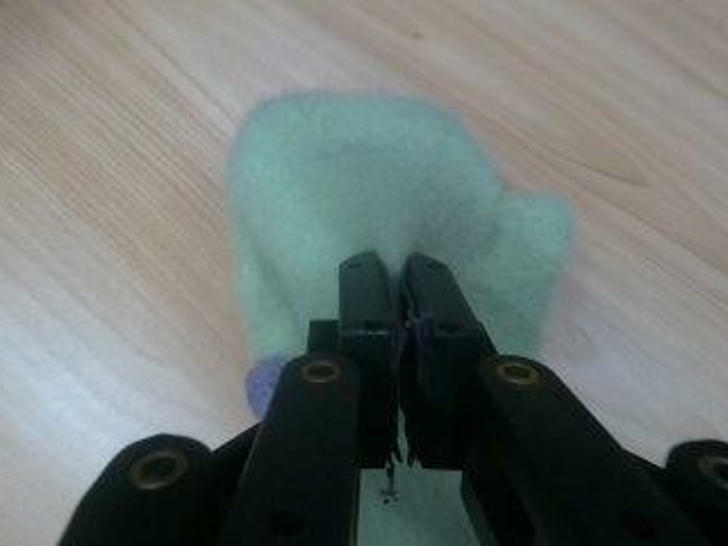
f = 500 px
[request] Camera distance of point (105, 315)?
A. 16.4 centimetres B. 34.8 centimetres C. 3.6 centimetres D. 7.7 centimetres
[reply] A
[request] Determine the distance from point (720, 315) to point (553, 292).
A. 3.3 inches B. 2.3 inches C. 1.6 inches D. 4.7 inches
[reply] B
